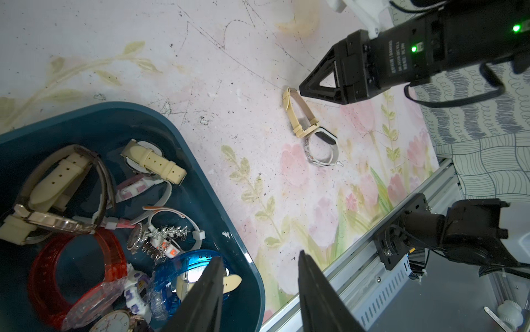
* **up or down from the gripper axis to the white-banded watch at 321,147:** Down
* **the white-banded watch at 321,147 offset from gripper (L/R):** Right 108 millimeters
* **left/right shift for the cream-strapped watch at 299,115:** Right 66 millimeters
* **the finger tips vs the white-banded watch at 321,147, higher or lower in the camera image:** Lower
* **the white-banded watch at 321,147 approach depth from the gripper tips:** 247 millimeters
